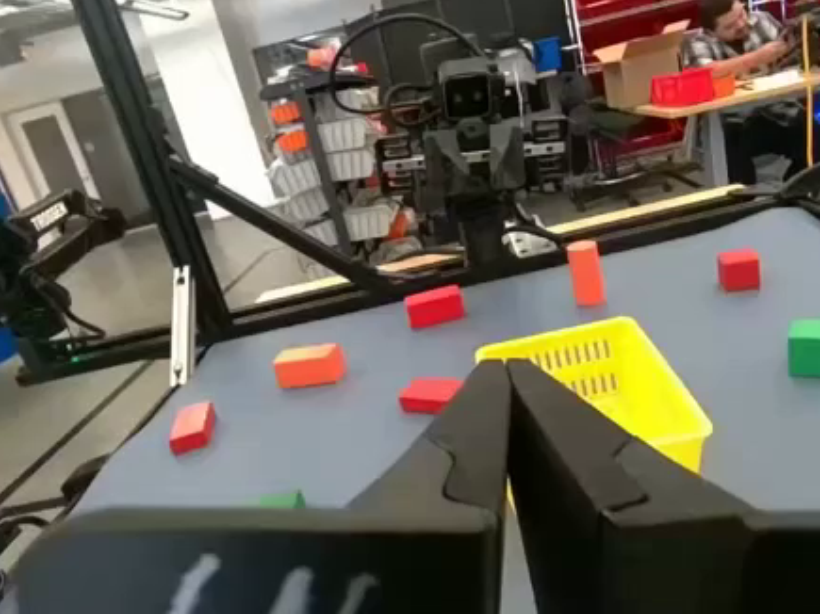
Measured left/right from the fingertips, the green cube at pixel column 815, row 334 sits 23.7 centimeters right.
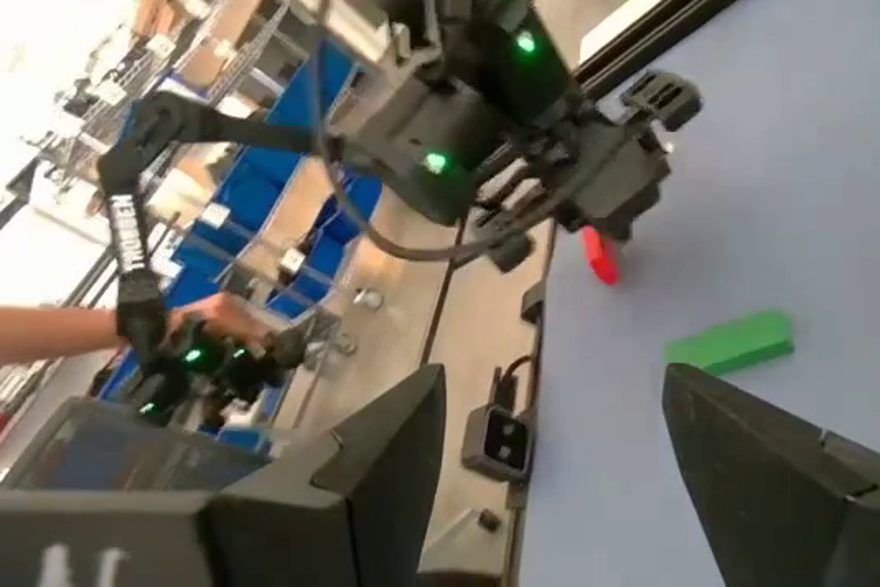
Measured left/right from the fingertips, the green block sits 13.0 centimeters right.
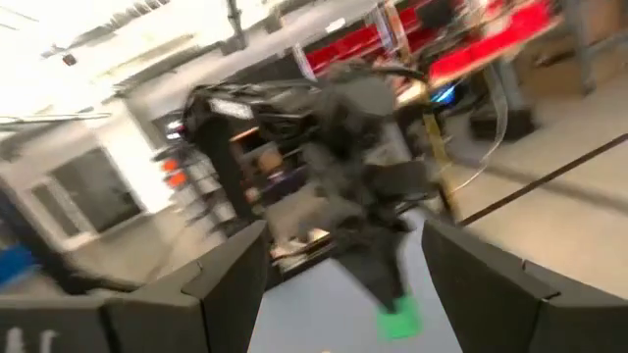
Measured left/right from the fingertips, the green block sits 6.6 centimeters right.
